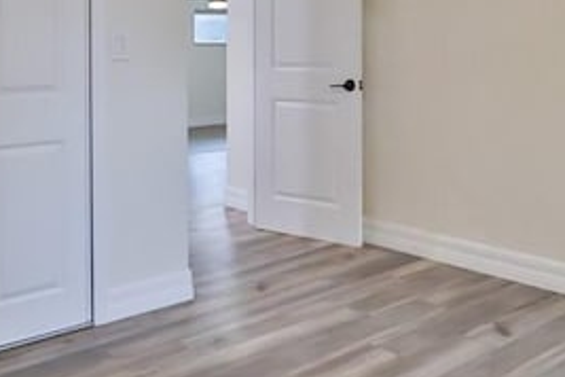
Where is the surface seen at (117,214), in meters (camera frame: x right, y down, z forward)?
(-0.73, 0.11, 3.33)

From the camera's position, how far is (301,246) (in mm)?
4506

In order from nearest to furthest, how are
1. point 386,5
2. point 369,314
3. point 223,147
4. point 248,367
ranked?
1. point 248,367
2. point 369,314
3. point 386,5
4. point 223,147

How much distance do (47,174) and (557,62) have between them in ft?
7.88

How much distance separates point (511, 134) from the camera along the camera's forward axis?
3.81 m

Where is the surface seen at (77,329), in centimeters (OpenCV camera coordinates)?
(-86, 58, 325)

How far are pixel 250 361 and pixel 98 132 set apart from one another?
3.74ft

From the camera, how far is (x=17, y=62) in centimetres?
294

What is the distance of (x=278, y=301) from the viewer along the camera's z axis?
3.57 meters

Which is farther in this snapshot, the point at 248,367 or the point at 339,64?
the point at 339,64

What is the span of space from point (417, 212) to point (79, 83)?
6.91 ft

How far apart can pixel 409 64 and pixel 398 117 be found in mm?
317

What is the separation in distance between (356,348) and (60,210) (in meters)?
1.34

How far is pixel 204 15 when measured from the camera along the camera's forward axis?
36.5 feet

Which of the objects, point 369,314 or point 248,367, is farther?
point 369,314

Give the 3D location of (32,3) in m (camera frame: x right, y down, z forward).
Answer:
(-1.00, -0.74, 2.93)

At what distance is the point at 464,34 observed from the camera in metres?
3.93

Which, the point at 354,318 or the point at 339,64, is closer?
the point at 354,318

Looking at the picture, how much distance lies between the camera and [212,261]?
4.22m

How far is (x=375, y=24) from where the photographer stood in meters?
4.37

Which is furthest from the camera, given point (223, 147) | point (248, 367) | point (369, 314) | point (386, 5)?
point (223, 147)

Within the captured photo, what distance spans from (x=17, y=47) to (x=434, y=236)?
245cm

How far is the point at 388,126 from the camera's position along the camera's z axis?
14.5 ft
